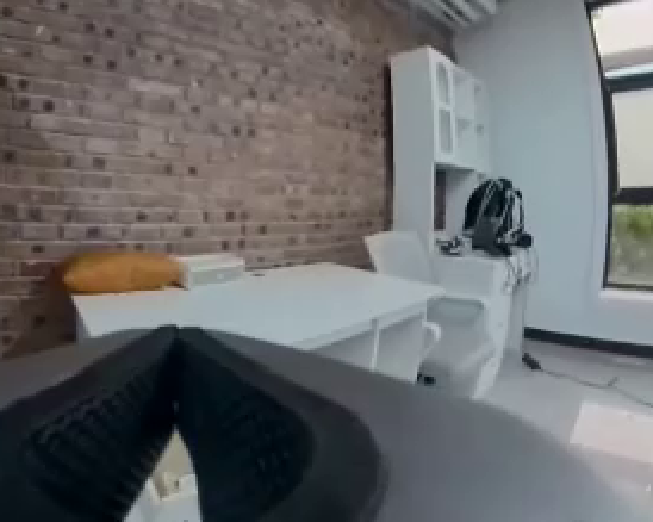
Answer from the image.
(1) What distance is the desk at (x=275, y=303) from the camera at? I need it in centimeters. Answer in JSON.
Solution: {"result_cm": 112.7}
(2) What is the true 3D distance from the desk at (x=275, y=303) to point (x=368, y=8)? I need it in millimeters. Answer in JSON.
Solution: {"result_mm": 1893}
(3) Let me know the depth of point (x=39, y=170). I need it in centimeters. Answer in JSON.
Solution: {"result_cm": 80.8}
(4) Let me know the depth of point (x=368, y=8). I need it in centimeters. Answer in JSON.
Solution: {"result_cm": 194.3}
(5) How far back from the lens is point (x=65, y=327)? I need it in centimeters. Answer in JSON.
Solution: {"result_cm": 98.2}
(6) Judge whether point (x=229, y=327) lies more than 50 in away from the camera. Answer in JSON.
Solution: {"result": false}
